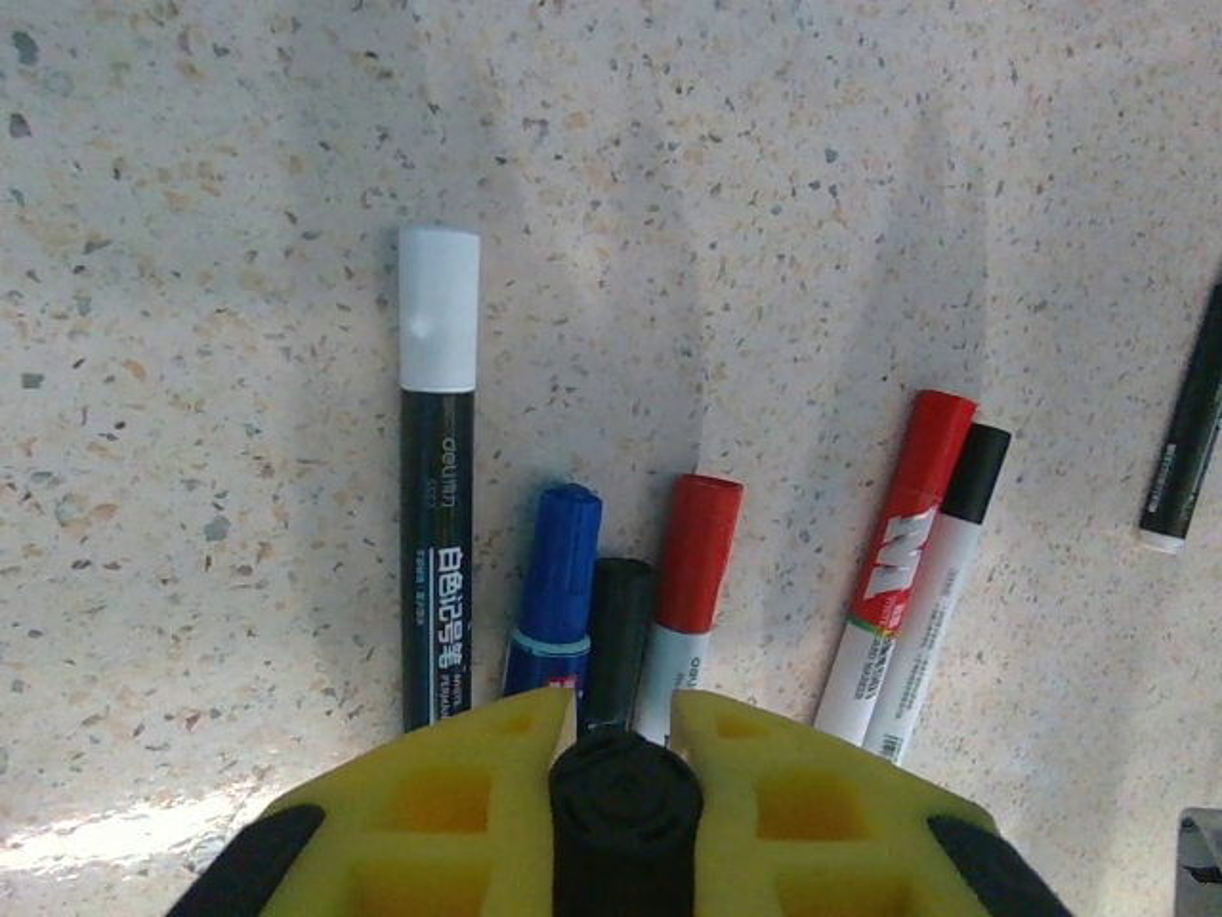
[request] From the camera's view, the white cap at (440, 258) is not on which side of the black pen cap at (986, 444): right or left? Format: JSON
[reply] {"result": "right"}
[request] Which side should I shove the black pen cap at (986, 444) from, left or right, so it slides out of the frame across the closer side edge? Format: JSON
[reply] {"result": "left"}
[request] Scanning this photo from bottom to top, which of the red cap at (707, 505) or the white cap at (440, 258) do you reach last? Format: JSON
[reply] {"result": "the white cap"}
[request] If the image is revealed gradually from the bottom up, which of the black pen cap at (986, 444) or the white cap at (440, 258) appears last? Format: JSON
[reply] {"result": "the white cap"}
